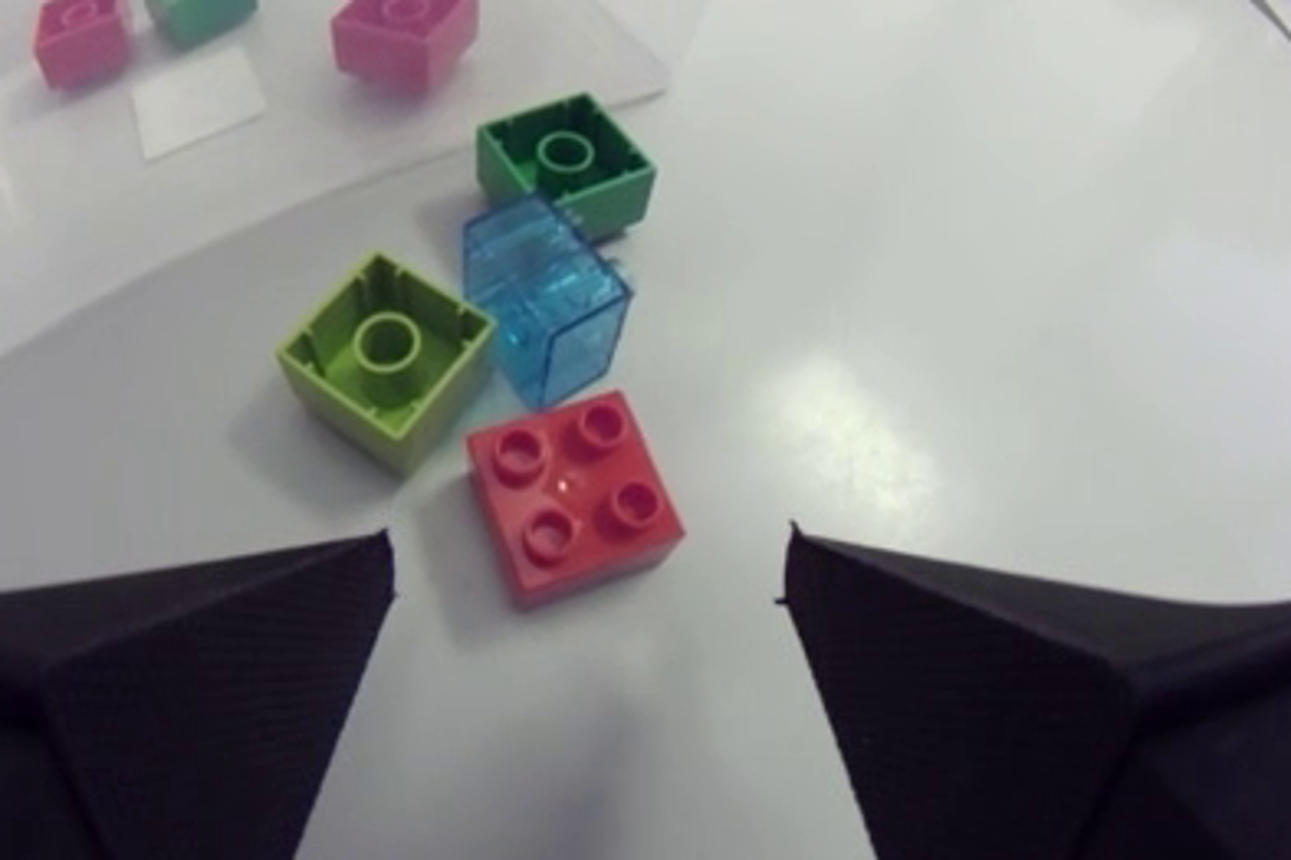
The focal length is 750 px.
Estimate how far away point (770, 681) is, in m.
0.136
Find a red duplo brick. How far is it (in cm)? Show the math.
Pixel: (576, 507)
Endpoints: (547, 412), (603, 580)
Size in pixels = sqrt((603 - 547)^2 + (580 - 412)^2) = 177 px
True size ≈ 3.3 cm
Depth = focal length * true size / size in pixels = 750 * 3.3 / 177 = 14.0 cm
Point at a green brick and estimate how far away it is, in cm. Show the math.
Pixel: (556, 152)
Endpoints: (483, 127), (649, 190)
Size in pixels = sqrt((649 - 483)^2 + (190 - 127)^2) = 178 px
True size ≈ 4.3 cm
Depth = focal length * true size / size in pixels = 750 * 4.3 / 178 = 18.1 cm
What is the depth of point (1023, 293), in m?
0.198
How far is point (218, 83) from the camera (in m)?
0.136
